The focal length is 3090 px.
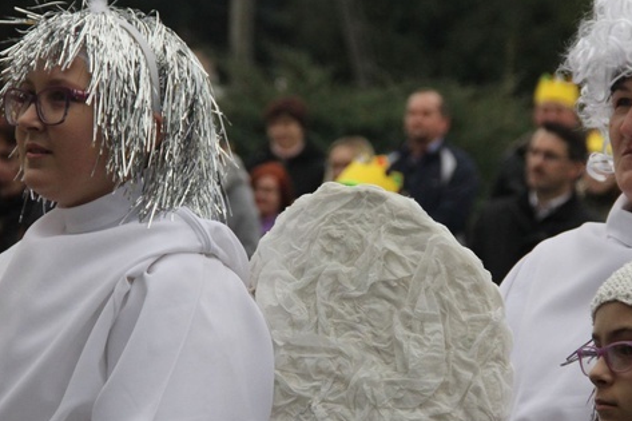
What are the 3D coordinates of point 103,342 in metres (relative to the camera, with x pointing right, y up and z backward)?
(-0.42, -0.26, -6.10)

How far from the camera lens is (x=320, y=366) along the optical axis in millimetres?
6379

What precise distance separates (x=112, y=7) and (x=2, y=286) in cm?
72

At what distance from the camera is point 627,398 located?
595 cm

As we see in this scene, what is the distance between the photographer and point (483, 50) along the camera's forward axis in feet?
163

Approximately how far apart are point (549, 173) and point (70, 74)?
8729 mm

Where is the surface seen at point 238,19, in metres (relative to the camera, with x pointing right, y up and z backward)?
(-1.19, 2.94, -47.54)

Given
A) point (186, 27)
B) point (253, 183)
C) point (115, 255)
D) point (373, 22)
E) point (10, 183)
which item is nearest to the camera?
point (115, 255)

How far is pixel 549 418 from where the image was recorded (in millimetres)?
7124

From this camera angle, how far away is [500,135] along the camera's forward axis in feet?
108

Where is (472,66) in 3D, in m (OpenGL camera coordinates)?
(2.52, 2.33, -49.83)

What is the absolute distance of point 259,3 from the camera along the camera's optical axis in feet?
220

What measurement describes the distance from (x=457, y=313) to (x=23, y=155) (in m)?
0.97

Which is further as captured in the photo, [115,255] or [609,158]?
[609,158]

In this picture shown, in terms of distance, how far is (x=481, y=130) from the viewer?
32.5 metres

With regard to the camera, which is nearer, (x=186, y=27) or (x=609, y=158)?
(x=609, y=158)

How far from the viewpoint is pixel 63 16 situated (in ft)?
21.7

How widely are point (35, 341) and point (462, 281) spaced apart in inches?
35.7

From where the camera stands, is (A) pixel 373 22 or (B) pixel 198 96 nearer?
(B) pixel 198 96

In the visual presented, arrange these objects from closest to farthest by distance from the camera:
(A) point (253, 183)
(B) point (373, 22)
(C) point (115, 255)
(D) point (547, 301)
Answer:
1. (C) point (115, 255)
2. (D) point (547, 301)
3. (A) point (253, 183)
4. (B) point (373, 22)

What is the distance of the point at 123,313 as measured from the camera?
6.14 meters

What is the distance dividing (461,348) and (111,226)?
2.54 feet
